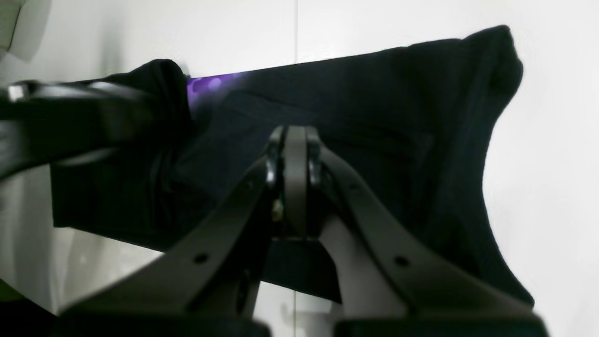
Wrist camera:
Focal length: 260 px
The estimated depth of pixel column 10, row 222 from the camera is 405 mm.
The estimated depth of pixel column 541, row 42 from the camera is 158 mm.
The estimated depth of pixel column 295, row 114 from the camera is 201 mm.
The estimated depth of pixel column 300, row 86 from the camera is 202 mm.
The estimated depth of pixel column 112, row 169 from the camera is 292 mm.
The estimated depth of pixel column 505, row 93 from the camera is 161 mm.
